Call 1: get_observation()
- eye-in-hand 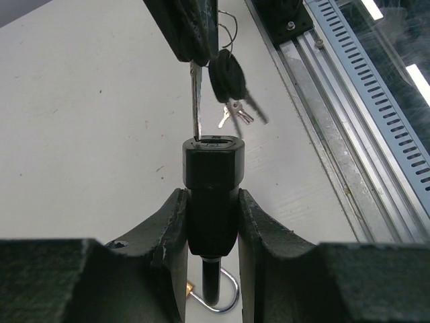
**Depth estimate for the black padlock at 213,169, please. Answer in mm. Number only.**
106

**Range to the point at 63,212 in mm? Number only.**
454

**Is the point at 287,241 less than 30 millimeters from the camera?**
No

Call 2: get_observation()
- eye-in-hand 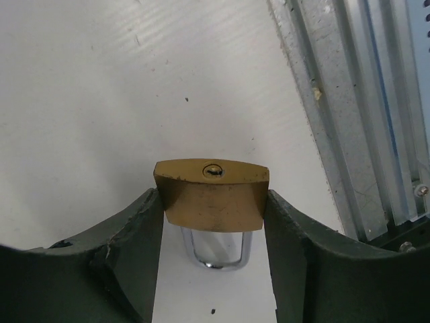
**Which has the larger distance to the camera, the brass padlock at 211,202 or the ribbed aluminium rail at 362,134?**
ribbed aluminium rail

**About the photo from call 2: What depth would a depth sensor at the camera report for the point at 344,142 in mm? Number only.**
202

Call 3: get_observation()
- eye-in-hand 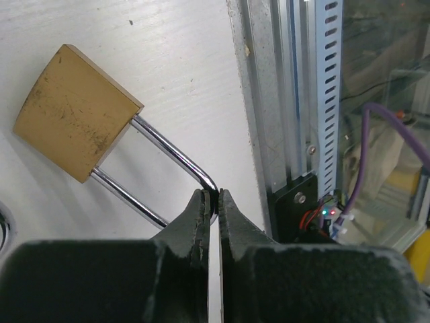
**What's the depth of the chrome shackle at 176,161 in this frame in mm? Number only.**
139

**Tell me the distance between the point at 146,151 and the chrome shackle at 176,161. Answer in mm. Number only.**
58

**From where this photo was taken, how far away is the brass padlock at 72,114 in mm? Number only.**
125

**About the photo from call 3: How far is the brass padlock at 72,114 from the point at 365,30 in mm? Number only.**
296

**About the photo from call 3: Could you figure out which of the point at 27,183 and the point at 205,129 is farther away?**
point at 205,129

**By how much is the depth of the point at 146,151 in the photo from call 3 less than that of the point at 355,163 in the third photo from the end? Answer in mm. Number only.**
173

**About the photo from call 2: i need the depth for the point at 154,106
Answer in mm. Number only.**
164

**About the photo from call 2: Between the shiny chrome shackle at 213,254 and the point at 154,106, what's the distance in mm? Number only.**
123

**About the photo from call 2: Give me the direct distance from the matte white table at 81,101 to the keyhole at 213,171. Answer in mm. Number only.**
93

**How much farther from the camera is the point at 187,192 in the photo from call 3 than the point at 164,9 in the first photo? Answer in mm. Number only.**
119

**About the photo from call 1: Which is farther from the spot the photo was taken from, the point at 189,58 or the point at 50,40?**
point at 50,40

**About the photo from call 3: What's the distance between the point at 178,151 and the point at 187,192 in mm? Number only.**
89

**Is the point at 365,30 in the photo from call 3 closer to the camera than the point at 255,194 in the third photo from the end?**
Yes

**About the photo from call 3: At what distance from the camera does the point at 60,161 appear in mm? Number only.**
135

